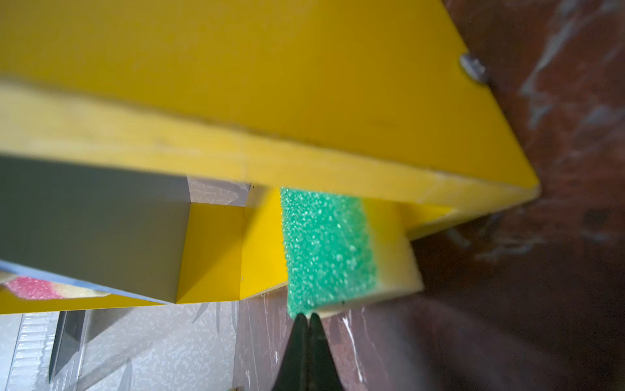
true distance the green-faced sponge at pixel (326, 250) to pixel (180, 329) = 0.67 meters.
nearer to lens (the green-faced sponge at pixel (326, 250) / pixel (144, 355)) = The green-faced sponge at pixel (326, 250).
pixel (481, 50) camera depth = 0.07 meters.
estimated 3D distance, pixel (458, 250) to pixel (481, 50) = 0.06 meters.
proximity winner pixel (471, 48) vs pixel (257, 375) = Pixel (471, 48).
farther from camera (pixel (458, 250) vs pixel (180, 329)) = Pixel (180, 329).
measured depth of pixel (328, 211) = 0.08 meters.
